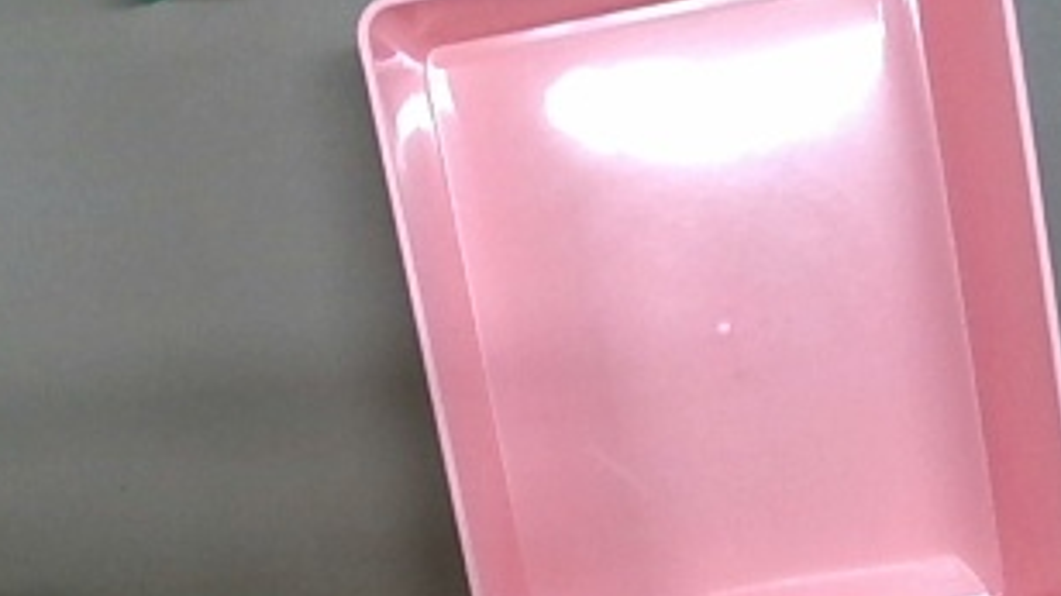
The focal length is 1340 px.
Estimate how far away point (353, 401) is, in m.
0.620
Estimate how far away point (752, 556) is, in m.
0.625
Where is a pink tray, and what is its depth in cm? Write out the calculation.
Position in the image: (1028, 318)
Edge pixels: (434, 410), (1052, 289)
Size in the image = sqrt((1052 - 434)**2 + (410 - 289)**2) = 630 px
True size ~ 24.8 cm
Depth = focal length * true size / size in the image = 1340 * 24.8 / 630 = 52.7 cm
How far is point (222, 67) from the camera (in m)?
0.600
